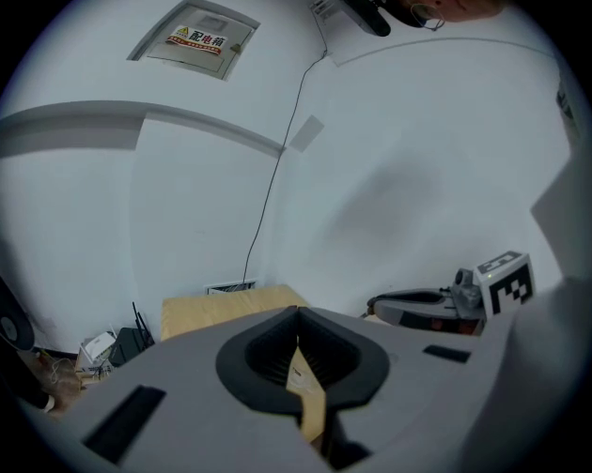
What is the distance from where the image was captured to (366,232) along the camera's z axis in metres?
0.498

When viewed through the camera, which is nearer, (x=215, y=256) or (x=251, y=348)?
(x=251, y=348)

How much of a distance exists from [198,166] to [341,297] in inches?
32.48

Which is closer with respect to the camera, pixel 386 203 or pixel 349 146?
pixel 386 203

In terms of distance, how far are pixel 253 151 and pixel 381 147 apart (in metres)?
0.571

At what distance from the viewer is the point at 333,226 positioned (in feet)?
1.977

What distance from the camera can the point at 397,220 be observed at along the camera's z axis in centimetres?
41.4

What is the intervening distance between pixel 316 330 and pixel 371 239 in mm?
482

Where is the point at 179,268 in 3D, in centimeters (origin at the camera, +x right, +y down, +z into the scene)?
(-55.0, 15.4, 55.5)

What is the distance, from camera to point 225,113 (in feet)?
1.454

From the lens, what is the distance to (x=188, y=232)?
1.794 ft

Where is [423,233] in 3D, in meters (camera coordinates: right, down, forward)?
(0.395, -0.010, 0.354)

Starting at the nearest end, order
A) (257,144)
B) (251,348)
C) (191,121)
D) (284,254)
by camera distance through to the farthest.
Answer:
(251,348) < (191,121) < (257,144) < (284,254)

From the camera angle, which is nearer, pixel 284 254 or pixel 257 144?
pixel 257 144

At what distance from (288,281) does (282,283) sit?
0.065 m

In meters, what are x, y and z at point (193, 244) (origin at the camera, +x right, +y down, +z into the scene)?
(-0.476, 0.037, 0.574)

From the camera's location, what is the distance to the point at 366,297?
0.484 meters

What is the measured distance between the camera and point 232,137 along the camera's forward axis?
54.1cm

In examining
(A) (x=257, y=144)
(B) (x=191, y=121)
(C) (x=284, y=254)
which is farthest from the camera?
(C) (x=284, y=254)

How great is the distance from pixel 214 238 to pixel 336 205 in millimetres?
591

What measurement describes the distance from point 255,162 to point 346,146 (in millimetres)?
440

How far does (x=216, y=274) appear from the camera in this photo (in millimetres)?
688

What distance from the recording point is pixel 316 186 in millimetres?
670
